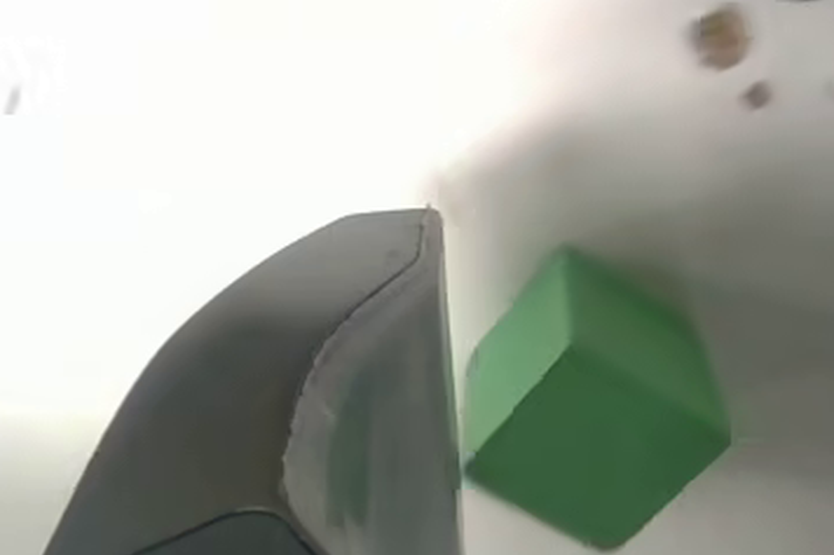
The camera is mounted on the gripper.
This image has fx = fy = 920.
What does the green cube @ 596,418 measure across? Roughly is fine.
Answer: 0.05 metres.
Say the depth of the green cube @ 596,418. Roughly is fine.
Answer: 0.18 metres.
